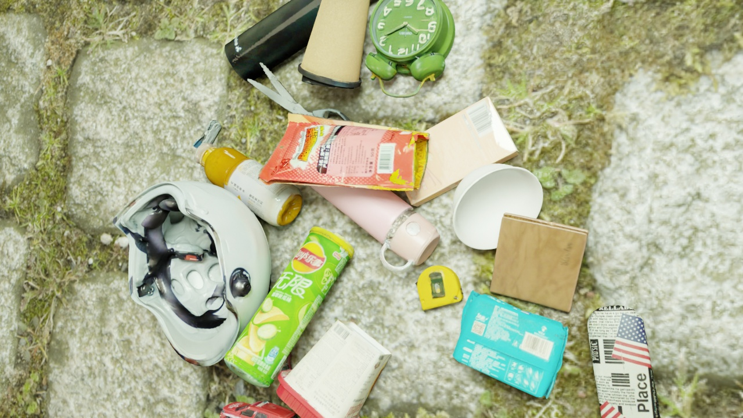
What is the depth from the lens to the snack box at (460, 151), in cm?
71.9
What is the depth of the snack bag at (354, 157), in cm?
70.2
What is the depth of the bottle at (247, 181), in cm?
81.2
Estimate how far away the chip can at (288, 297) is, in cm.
71.7
